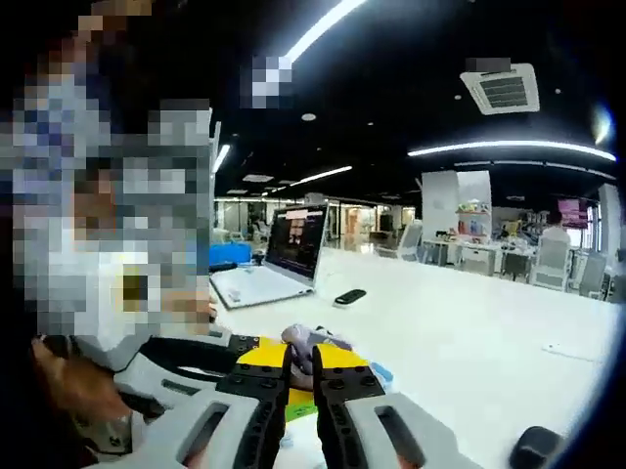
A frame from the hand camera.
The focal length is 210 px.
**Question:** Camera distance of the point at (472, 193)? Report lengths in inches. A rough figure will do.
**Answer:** 109

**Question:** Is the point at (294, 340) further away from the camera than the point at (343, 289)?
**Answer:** no

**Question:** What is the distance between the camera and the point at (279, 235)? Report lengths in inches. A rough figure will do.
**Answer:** 31

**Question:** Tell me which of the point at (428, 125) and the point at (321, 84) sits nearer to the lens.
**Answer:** point at (321, 84)

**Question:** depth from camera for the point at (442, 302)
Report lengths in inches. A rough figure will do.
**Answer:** 18

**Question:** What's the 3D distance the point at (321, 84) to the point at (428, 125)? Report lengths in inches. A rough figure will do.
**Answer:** 71

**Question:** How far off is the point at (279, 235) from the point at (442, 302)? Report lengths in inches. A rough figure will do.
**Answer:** 24

